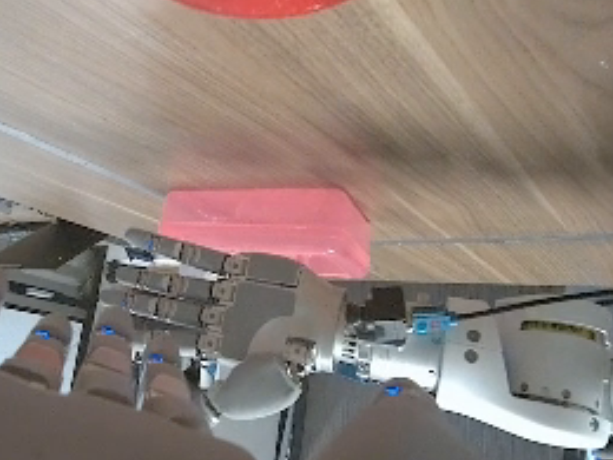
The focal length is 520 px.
Prompt: Distance from camera to the surface at <312, 133>: does it exceed 20 cm?
Response: Yep

Prompt: Point to the flat pink slab.
Response: <267, 218>

Prompt: At what distance from the camera does the surface at <286, 303> appear?
Response: It's roughly 42.5 cm from the lens.

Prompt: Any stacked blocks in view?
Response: Nope

